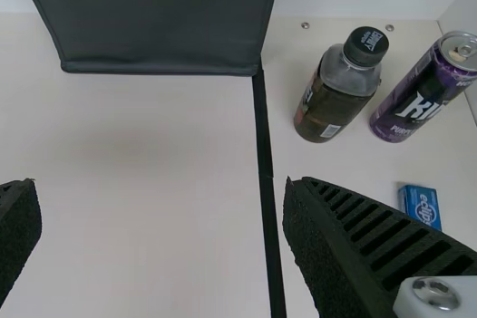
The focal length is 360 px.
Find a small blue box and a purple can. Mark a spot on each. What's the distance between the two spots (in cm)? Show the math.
Small blue box: pixel (420, 207), depth ≈ 43.6 cm
Purple can: pixel (427, 88), depth ≈ 39.8 cm
Difference in the image plane ≈ 14.0 cm
Depth difference = 43.6 − 39.8 = 3.8 cm
Total distance = √(difference in the image plane² + depth difference²) = √(14.0² + 3.8²) = 14.5 cm
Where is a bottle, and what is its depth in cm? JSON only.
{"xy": [341, 84], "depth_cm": 38.5}
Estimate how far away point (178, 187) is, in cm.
46.7
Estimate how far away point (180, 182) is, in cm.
46.9
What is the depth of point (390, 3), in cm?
56.7
